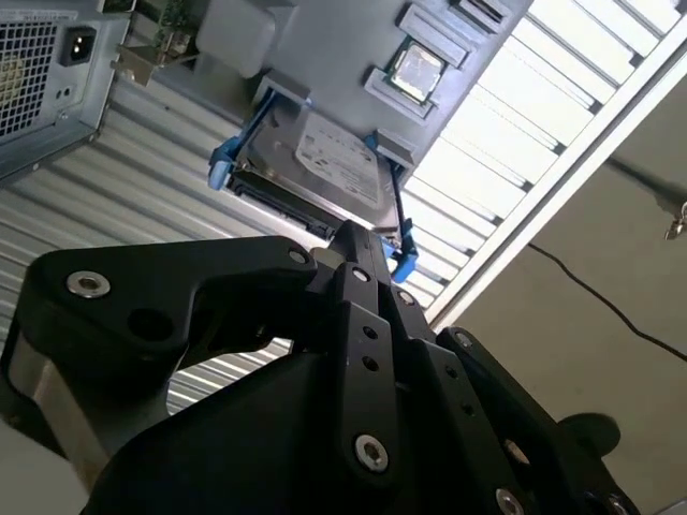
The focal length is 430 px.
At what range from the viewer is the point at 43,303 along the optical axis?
64 mm

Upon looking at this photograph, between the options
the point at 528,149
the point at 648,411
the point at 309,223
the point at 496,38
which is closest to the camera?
the point at 309,223

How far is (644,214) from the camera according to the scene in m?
1.12

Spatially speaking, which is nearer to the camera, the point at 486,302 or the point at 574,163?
the point at 574,163

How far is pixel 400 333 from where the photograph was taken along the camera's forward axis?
0.349 ft

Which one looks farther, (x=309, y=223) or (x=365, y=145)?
(x=365, y=145)

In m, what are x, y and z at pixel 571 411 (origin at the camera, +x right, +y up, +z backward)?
(0.920, -0.623, -1.691)

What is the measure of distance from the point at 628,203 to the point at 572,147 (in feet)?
3.04

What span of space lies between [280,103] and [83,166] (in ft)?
0.65

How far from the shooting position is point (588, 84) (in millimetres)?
329

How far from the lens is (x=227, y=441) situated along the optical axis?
0.06 meters

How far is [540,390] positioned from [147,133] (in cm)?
169.0

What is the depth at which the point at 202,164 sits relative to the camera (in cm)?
36.6

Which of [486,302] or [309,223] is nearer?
[309,223]

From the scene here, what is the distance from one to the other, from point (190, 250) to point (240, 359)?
0.42 m

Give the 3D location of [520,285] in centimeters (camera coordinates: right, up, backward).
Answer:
(57.4, -9.5, -136.9)

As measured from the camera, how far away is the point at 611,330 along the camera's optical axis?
1.47 meters

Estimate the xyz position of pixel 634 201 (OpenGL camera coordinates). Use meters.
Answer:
(0.764, 0.145, -1.099)

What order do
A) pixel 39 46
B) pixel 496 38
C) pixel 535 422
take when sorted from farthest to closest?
pixel 496 38, pixel 39 46, pixel 535 422

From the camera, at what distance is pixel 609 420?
1.74m

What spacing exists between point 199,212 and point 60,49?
0.16 meters

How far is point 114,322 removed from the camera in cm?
6.6

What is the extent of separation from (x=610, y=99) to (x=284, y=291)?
1.146 ft
